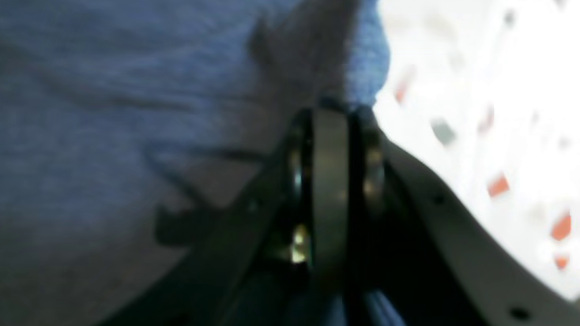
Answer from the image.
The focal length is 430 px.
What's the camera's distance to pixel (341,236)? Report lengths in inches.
3.7
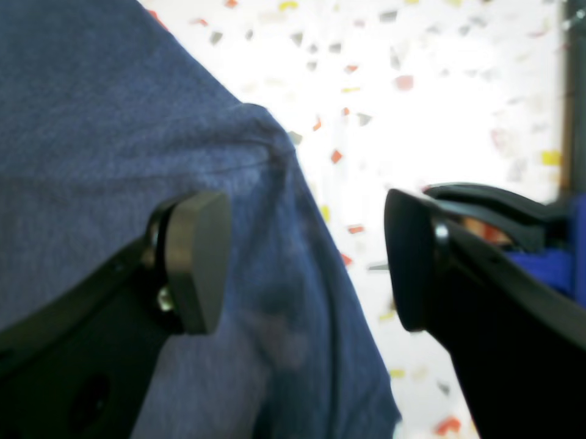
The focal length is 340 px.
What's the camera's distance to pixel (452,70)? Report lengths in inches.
8.5
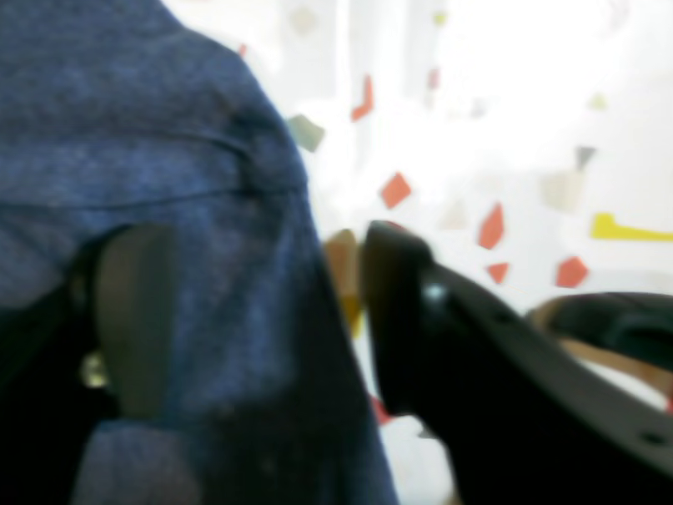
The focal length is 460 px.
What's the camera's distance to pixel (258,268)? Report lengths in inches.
4.0
